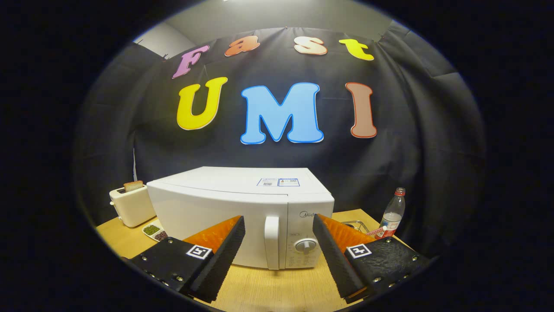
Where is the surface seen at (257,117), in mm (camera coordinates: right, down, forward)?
(-98, -214, 566)

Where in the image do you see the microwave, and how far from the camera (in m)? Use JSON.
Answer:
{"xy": [225, 203], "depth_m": 0.184}

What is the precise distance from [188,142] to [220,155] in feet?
0.657

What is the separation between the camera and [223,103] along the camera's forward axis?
0.569 m

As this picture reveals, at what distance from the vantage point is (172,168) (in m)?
0.599

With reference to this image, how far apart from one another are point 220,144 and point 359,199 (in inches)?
27.06

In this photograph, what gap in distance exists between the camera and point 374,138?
51.4cm

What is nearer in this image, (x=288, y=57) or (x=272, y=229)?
(x=272, y=229)

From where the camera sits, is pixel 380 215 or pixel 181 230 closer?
pixel 181 230

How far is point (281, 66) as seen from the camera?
0.525 m

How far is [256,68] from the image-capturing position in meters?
0.538

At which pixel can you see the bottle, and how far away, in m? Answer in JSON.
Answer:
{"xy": [393, 214], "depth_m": 0.244}

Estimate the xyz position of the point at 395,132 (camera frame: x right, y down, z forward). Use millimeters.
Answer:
(526, -150, 476)

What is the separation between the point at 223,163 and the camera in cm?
59.5

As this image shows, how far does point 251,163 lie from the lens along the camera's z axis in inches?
23.16

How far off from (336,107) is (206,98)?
614 mm

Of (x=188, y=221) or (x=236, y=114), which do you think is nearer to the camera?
(x=188, y=221)

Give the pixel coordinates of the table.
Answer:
(268, 290)

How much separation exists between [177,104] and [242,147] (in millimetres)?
504

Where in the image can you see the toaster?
(132, 206)

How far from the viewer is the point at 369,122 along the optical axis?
50.9 cm
